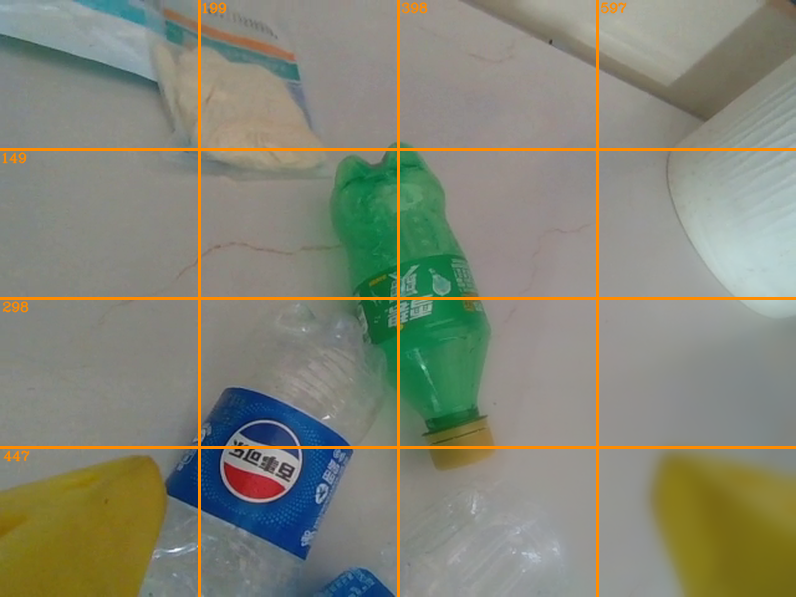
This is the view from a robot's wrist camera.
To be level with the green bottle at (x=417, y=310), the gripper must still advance 4.9 inches.
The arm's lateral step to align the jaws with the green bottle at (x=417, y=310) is 0.2 inches right.
